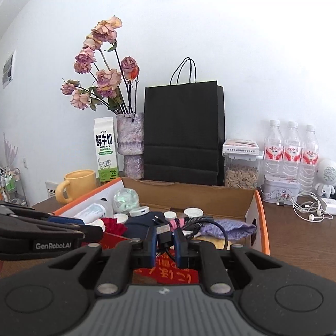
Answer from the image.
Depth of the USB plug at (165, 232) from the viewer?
0.120 m
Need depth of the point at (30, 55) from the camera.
1.085 m
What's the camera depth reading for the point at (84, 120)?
0.915 m
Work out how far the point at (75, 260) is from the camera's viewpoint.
0.071 m
